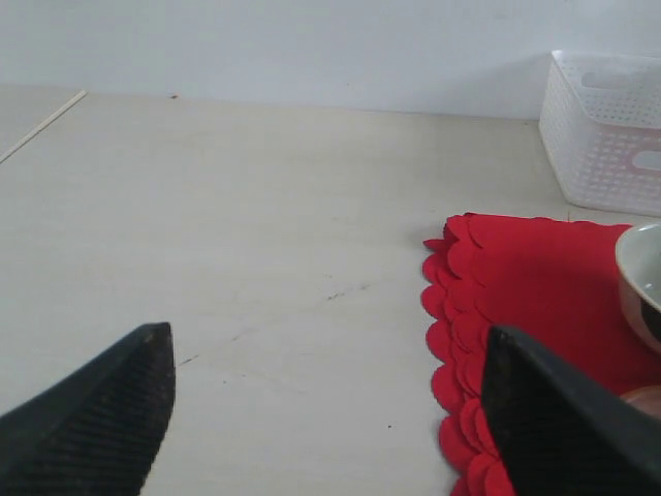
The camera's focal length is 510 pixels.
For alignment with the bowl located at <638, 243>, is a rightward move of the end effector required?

yes

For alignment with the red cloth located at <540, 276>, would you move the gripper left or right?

right

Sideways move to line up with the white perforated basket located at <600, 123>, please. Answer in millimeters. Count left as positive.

-211

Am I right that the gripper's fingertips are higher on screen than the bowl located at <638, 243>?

no

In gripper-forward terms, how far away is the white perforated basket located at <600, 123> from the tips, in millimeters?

303

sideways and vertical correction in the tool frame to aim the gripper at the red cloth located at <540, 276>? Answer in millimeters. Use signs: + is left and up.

(-143, -84)

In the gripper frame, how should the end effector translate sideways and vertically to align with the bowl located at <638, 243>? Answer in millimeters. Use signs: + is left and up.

(-195, -53)

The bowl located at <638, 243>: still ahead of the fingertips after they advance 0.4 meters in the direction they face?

no

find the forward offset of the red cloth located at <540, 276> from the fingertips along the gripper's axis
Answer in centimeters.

21.5

